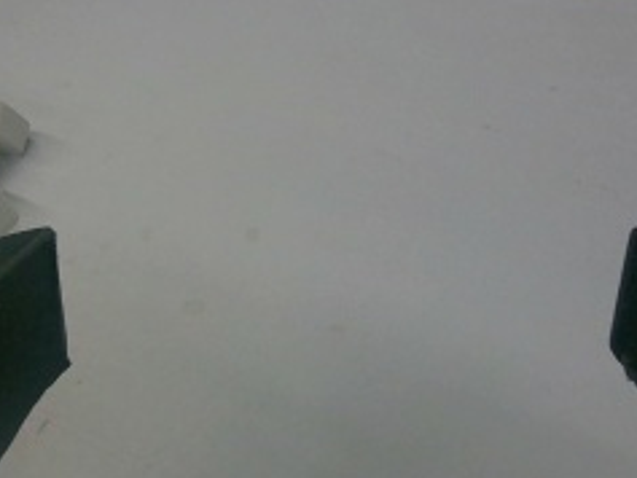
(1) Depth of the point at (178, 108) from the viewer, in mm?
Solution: 316 millimeters
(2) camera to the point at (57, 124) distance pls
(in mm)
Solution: 306 millimeters
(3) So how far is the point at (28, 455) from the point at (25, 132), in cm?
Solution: 15.6 centimeters
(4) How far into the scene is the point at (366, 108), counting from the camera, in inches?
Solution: 12.5 inches
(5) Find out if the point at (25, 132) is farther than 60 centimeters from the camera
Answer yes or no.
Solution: no
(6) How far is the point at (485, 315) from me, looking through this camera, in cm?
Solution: 24.3 centimeters
